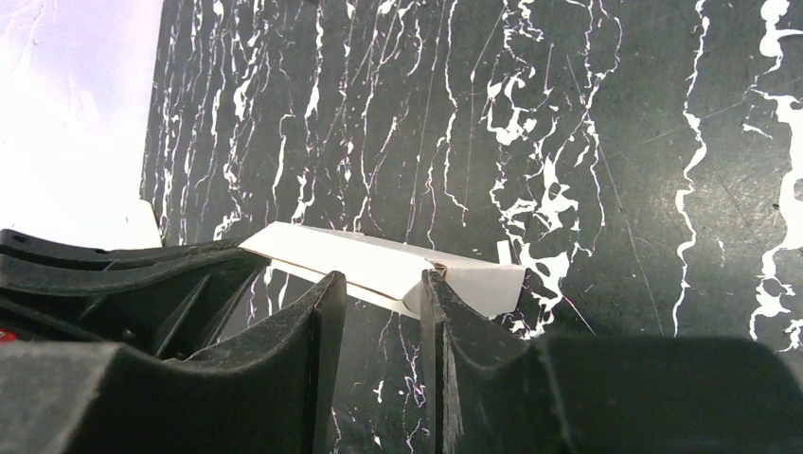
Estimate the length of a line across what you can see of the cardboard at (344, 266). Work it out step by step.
Actual size ≈ 15.8 cm
Edge pixels: (240, 246), (516, 301)
Size in pixels = √((516 - 240)² + (301 - 246)²) = 281 px
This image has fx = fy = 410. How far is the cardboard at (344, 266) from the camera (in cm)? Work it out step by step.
Distance from the camera = focal length × actual size / size in pixels = 410 × 15.8 / 281 = 23.1 cm
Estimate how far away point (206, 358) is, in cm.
7.2
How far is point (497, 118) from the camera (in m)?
0.25
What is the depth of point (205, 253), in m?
0.23
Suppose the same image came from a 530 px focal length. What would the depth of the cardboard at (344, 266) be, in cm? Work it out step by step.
Distance from the camera = focal length × actual size / size in pixels = 530 × 15.8 / 281 = 29.8 cm
